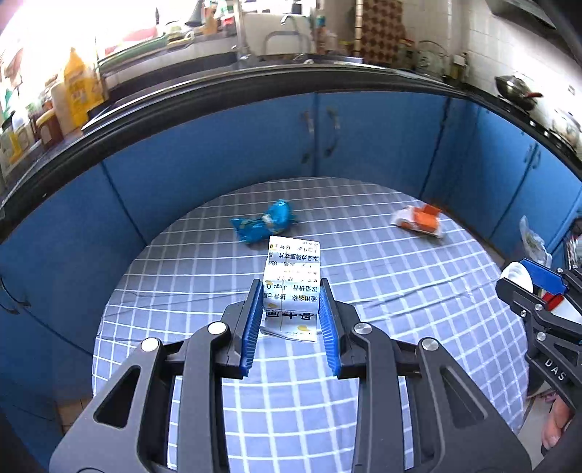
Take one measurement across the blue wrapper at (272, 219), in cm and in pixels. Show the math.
Physical span ≈ 7.5 cm
Endpoints: (237, 233), (292, 212)
Span in the image = sqrt((292 - 237)^2 + (233 - 212)^2) = 59 px
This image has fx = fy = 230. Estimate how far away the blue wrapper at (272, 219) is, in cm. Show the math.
Distance from the camera = focal length * physical span / span in the image = 230 * 7.5 / 59 = 29.2 cm
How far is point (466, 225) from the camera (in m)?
1.09
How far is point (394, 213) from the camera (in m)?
0.32
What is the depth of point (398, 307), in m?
0.22
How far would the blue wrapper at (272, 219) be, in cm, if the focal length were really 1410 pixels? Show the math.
Distance from the camera = focal length * physical span / span in the image = 1410 * 7.5 / 59 = 179.2 cm
